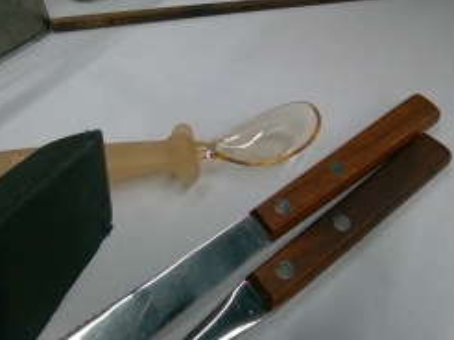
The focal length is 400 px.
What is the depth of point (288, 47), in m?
0.217
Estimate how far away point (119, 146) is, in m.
0.149
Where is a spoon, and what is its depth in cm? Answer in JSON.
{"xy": [266, 141], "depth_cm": 17.3}
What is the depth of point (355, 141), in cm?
16.5
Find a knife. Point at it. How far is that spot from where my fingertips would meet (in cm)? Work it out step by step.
Where the fingertips would meet: at (301, 145), depth ≈ 11.4 cm
Knife: at (301, 261), depth ≈ 13.1 cm
Forward = object depth − fingertip depth = 13.1 − 11.4 = 1.7 cm
Right of the fingertips ≈ 0.2 cm
Down from the fingertips ≈ 3.9 cm
Straight-line distance = √(forward² + right² + down²) = √(1.7² + 0.2² + 3.9²) = 4.3 cm
